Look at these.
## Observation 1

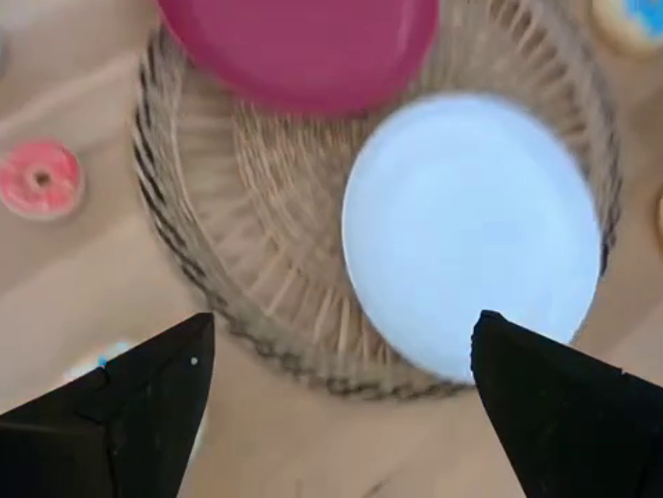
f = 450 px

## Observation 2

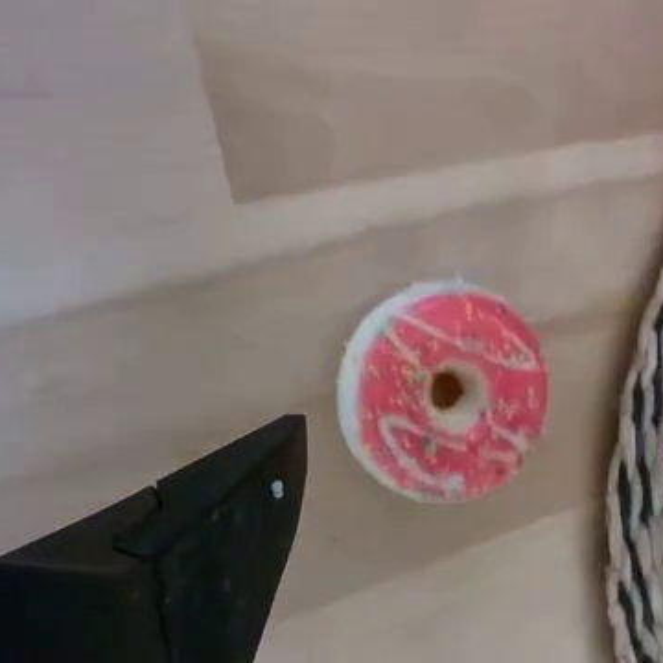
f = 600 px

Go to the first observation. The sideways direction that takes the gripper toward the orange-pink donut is left.
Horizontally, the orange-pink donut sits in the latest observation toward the right.
